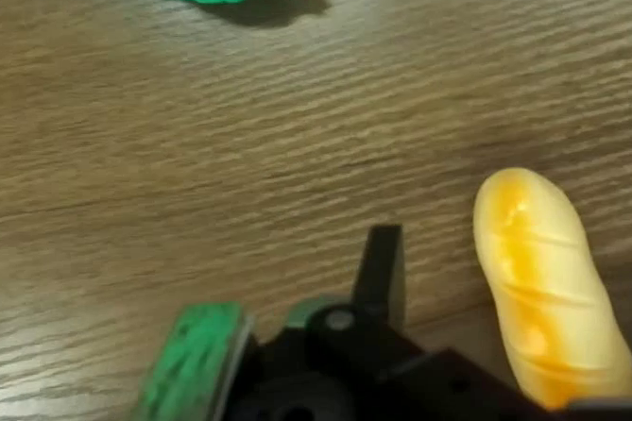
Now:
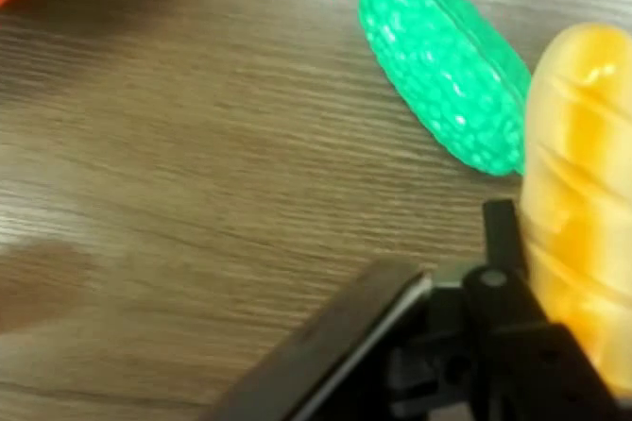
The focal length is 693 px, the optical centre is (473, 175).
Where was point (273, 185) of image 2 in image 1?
out of view
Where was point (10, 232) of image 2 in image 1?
out of view
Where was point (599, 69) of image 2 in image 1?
moved
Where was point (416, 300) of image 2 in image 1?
on the gripper
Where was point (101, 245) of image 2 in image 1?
out of view
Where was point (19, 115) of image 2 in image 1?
out of view
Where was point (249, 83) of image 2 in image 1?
out of view
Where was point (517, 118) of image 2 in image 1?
out of view
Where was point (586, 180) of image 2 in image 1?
moved
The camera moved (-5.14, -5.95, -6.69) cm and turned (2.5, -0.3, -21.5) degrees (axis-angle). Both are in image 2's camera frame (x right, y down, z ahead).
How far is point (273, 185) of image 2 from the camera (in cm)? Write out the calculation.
Match in image 1: out of view, so can't triangulate
Depth by eye ~ 28.4 cm
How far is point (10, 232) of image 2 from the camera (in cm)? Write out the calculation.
Match in image 1: out of view, so can't triangulate
Depth by eye ~ 29.3 cm
